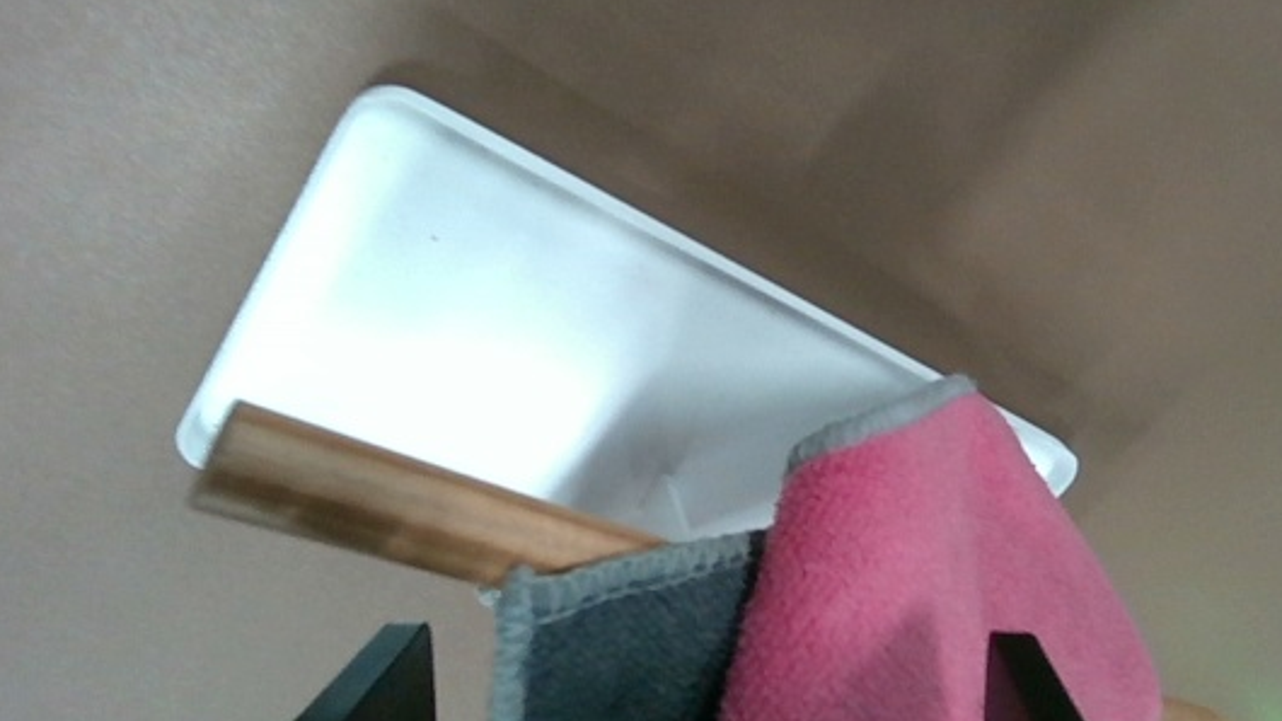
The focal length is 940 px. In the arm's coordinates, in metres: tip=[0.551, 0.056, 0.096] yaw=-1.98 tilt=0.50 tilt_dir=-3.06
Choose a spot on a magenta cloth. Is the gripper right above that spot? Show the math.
Magenta cloth: pixel (922, 538)
Going straight down, the gripper lands at: (713, 684)
Error right in the image ≈ 0.039 m
Error up in the image ≈ 0.020 m
Image right, in the arm's axes = (cos(yaw), sin(yaw)) = (cos(-1.98), sin(-1.98)) = (-0.398, -0.917)
Image up, in the arm's axes = (-sin(yaw), cos(yaw)) = (0.917, -0.398)
Move = error right × image right + error up × image up = 0.039 × (-0.398, -0.917) + 0.020 × (0.917, -0.398) = (0.003, -0.044) m
New position = tip + move = (0.551, 0.056) + (0.003, -0.044) = (0.554, 0.012) m
Length of the move = √(0.003² + (-0.044)²) = 0.044 m
Lined up (within 0.02 m)? 0.044 ≥ 0.02, so no
